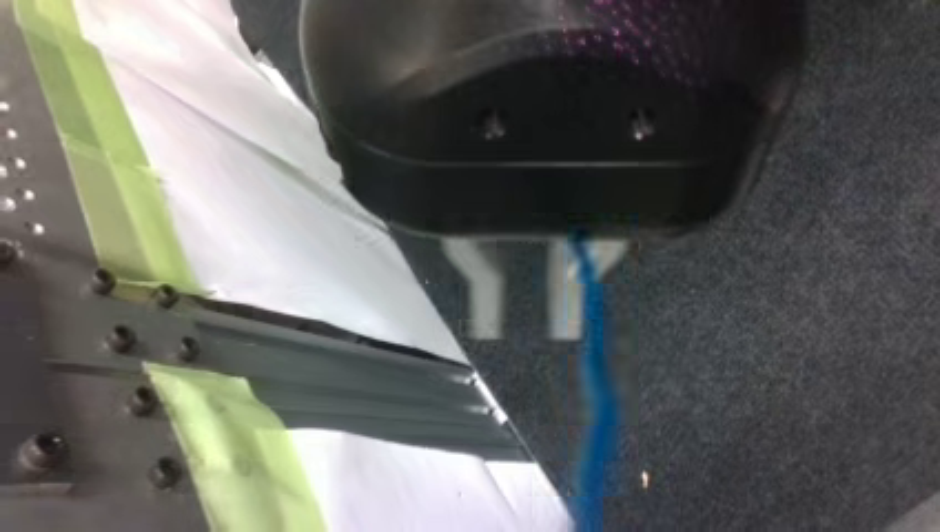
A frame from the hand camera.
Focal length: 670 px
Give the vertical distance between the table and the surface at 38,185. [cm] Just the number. 0.0
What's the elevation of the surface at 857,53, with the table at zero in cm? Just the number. 37.6
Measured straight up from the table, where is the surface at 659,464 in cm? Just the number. 7.4
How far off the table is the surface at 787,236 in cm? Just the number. 25.4
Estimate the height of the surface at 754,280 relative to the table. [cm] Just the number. 21.6
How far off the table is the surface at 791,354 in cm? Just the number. 19.9
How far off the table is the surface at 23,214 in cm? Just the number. 0.0
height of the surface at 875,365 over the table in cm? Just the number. 23.5
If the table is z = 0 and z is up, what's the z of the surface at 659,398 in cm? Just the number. 10.6
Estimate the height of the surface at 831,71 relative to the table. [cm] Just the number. 35.6
